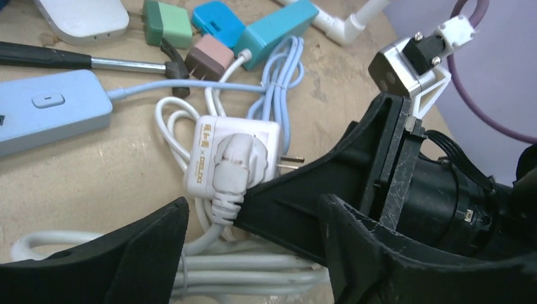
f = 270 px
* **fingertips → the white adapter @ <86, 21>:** 23.7 centimeters.
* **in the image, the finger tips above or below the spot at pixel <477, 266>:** Above.
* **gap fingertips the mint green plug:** 23.5 centimeters.
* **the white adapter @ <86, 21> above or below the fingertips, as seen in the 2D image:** Above.
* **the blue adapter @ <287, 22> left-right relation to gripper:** Right.
